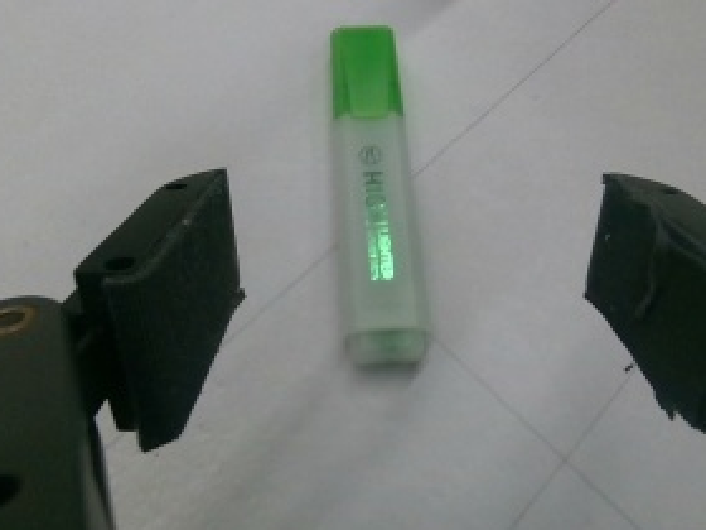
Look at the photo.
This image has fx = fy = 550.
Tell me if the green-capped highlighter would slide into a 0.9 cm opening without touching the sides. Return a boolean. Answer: false
